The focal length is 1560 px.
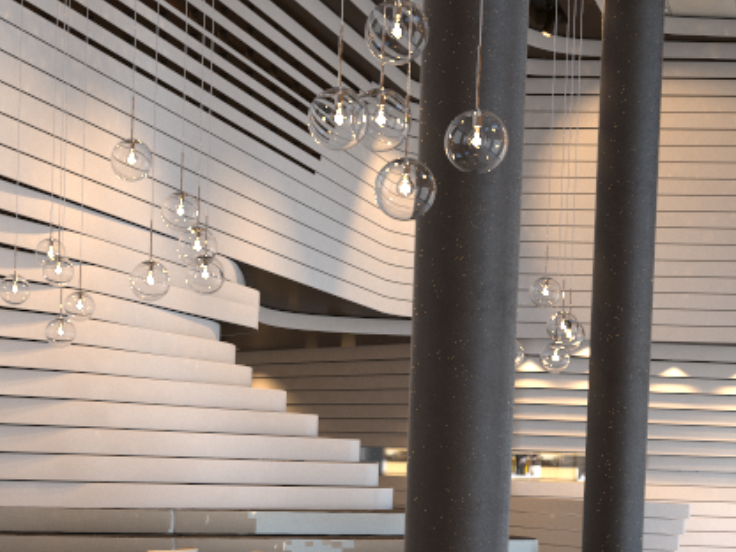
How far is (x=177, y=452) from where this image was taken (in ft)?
35.0

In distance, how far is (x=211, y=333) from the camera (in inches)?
482

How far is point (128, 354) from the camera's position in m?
10.6

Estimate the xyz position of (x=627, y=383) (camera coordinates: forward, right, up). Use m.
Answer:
(9.72, 1.59, -0.67)

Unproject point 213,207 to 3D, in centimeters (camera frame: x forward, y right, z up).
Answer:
(1240, -122, 52)

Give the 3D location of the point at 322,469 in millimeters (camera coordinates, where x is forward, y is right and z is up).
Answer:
(11462, -330, -1424)

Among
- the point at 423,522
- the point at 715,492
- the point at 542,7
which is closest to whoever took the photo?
the point at 423,522

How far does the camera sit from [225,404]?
1134 cm

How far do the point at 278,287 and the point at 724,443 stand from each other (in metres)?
6.62

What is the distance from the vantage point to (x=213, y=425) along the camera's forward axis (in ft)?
36.2

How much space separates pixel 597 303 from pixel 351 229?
253 inches

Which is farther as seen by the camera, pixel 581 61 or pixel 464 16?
pixel 581 61

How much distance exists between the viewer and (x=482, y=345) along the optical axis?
18.1 ft

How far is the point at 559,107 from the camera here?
17986 mm

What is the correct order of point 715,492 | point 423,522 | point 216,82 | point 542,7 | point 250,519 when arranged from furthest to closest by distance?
point 715,492 → point 542,7 → point 216,82 → point 250,519 → point 423,522

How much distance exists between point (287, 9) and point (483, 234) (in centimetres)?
906

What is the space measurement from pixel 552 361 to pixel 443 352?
3165mm

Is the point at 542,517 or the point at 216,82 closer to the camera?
the point at 216,82

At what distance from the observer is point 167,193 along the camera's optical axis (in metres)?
11.5

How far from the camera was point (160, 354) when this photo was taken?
438 inches

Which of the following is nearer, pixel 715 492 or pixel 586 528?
pixel 586 528

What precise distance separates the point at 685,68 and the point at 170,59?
7.95 metres

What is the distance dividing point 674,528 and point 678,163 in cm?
405
